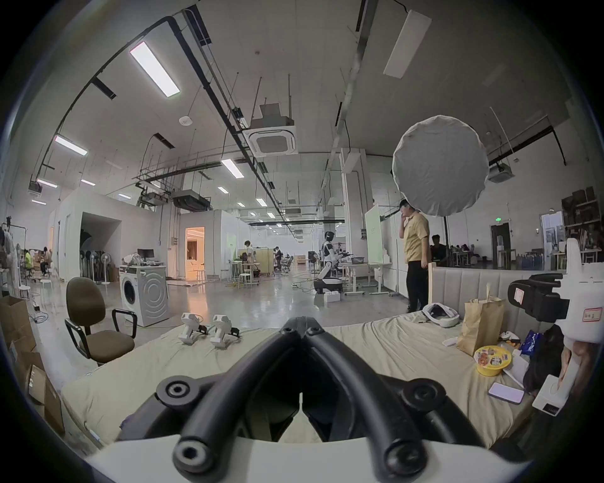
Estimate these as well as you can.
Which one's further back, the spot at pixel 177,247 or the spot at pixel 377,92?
the spot at pixel 177,247

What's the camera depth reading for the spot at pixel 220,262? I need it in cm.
670 centimeters

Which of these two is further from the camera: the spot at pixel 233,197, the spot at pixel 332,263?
the spot at pixel 233,197

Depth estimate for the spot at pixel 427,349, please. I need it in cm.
64 centimeters

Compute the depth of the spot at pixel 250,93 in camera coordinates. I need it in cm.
365 centimeters

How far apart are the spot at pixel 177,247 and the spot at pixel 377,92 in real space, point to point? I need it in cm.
919 centimeters

